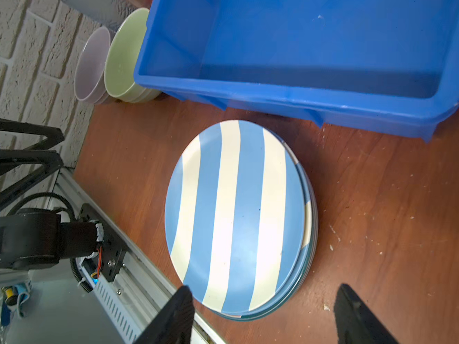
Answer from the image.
Prompt: How far left/right must the TCP travel to sit in line with the blue plastic bin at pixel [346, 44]? No need to be exact.
Response: Probably 4 inches right.

Prompt: Is the gripper lined up with the blue-white striped plate at pixel [233, 211] to within 2 inches? Write 1 for yes and 0 for no.
Response: 0

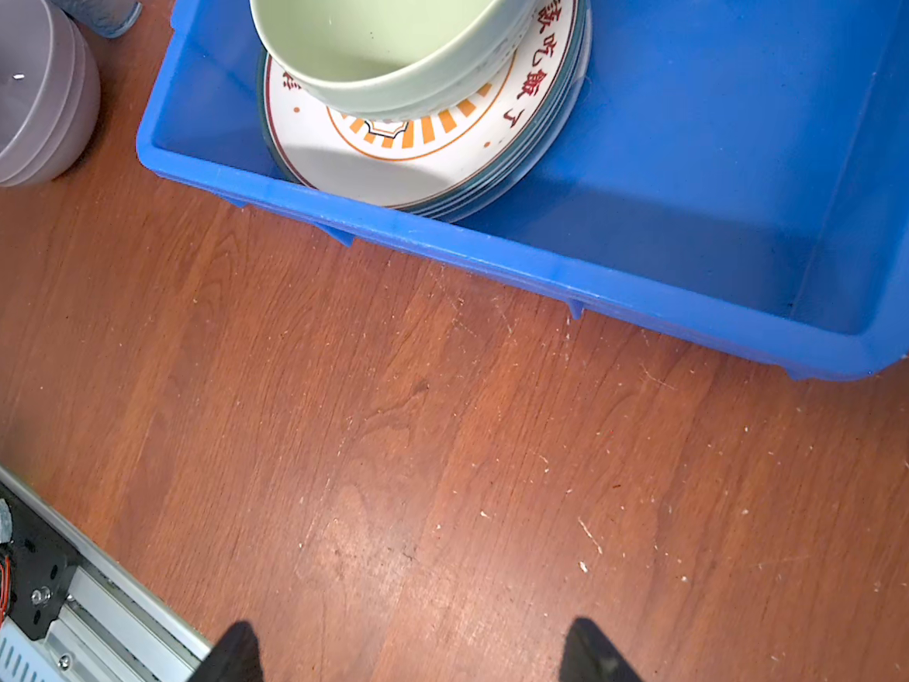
Prompt: How far left/right must the TCP travel to sit in line with the blue bin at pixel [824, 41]? No need to be exact.
Response: Probably 8 inches right.

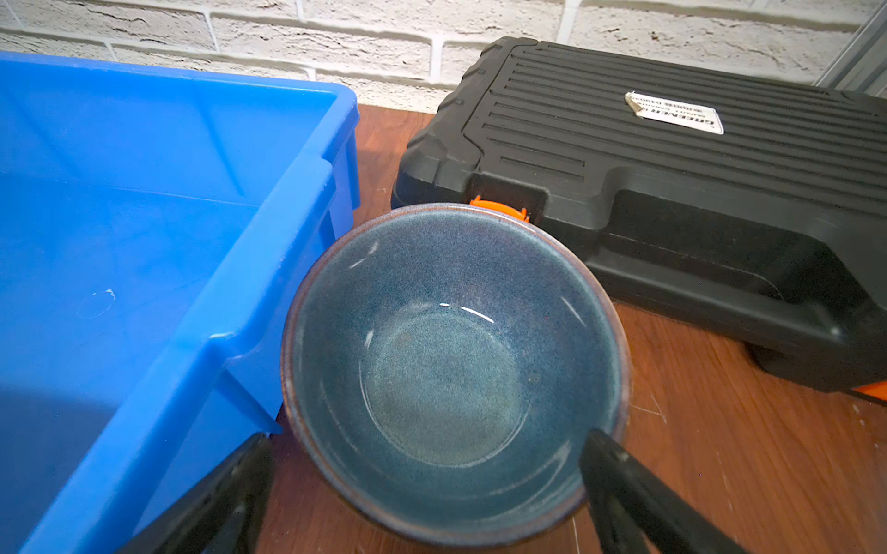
Prompt: How far left/right must the TCP travel to sit in line with the blue plastic bin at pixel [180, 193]? No need to be exact.
Response: Probably 8 inches left.

